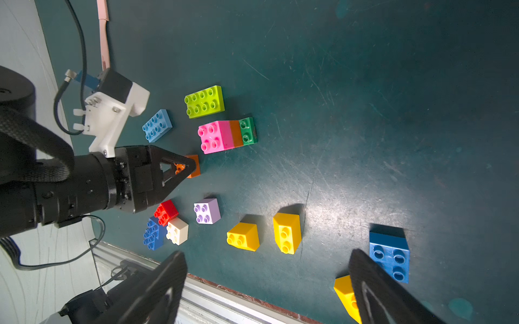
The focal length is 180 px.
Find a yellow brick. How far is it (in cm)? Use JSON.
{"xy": [242, 236], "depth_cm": 24.0}
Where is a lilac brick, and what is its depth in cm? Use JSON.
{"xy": [206, 207], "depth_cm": 27.6}
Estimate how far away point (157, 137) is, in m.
0.333
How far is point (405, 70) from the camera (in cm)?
15.9
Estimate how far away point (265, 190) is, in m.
0.245
